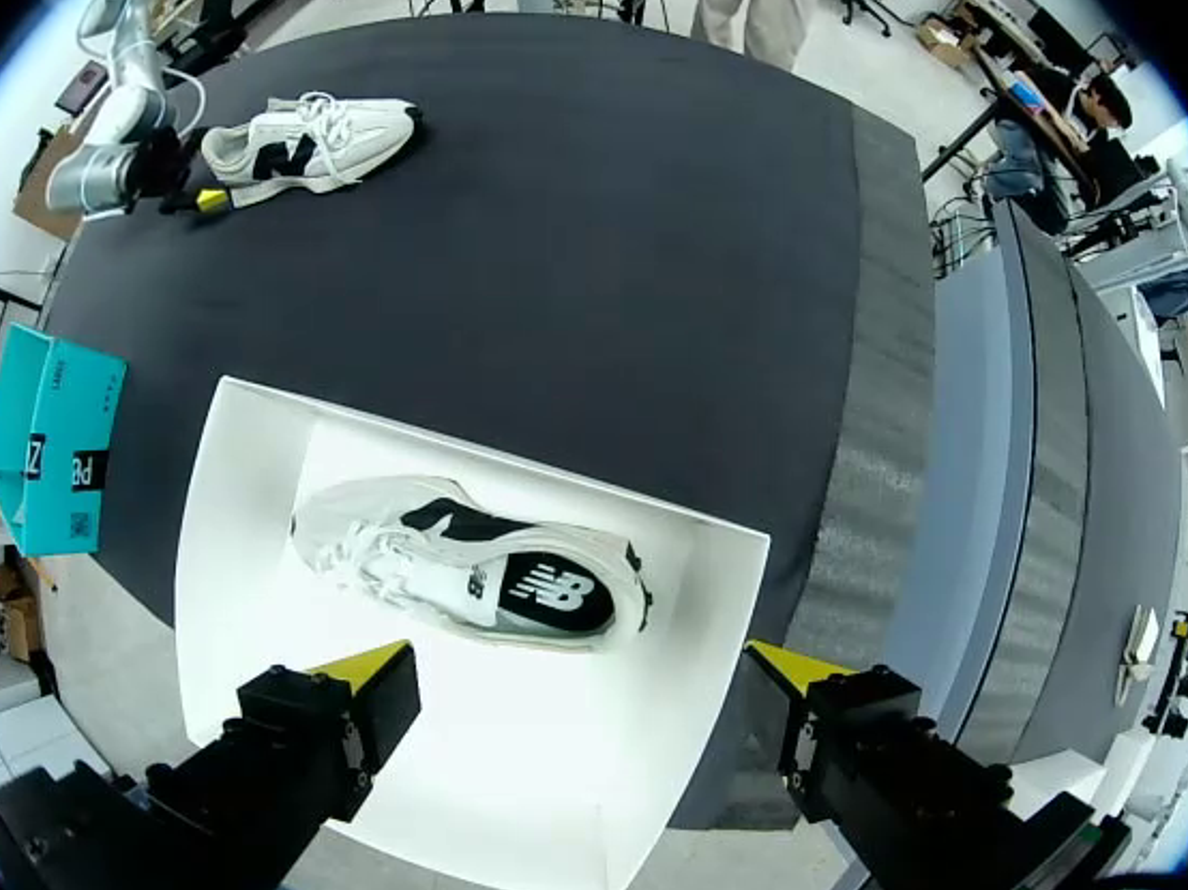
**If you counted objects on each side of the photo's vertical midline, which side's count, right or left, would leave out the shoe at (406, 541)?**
right

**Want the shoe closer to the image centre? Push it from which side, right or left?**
left

